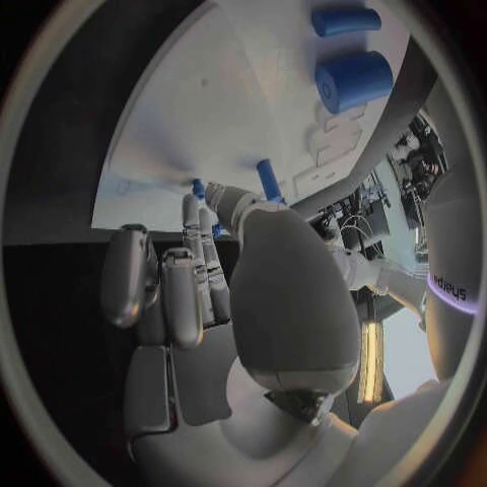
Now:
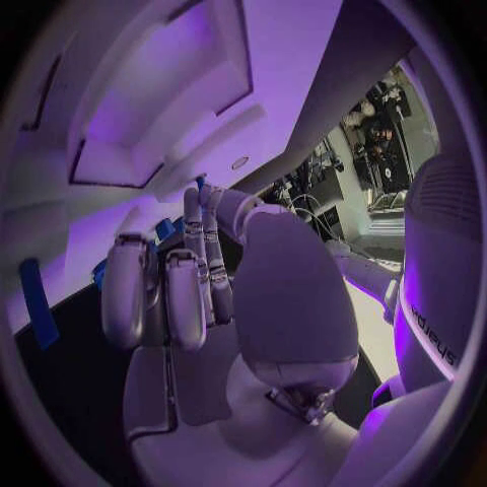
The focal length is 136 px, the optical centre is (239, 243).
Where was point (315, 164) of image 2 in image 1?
[363, 197]
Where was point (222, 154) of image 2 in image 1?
[328, 168]
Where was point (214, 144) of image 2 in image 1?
[329, 162]
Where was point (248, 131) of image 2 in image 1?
[340, 160]
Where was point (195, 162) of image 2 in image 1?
[320, 168]
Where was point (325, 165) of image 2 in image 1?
[373, 199]
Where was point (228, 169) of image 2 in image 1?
[323, 179]
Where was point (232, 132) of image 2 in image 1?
[337, 159]
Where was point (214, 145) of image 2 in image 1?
[329, 163]
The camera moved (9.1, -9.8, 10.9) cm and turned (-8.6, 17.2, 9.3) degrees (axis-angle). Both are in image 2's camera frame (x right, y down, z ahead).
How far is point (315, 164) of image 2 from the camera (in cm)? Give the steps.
Same point in image 1: (363, 197)
Lens distortion: too large to triangulate
Depth by eye ≈ 131.9 cm
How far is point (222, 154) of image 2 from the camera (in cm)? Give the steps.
Same point in image 1: (328, 168)
Lens distortion: too large to triangulate
Depth by eye ≈ 11.3 cm
